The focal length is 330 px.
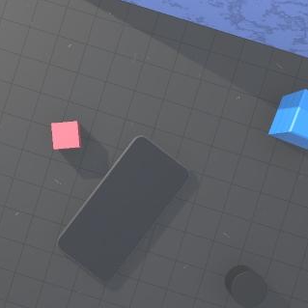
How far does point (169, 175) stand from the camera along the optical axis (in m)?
0.37

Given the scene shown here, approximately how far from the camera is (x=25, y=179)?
357 millimetres

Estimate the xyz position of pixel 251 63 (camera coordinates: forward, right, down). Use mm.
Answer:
(391, 107, -102)

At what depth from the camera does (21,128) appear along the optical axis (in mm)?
356

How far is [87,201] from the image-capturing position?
1.177 feet

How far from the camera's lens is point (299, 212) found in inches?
15.69

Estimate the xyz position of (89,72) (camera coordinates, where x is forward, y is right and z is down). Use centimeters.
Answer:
(36.7, -7.3, -9.1)

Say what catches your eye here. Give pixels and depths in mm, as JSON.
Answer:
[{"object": "cube", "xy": [66, 135], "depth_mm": 337}]

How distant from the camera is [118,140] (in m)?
0.37

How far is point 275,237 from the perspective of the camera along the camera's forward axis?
39.5 centimetres

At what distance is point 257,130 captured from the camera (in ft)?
1.29
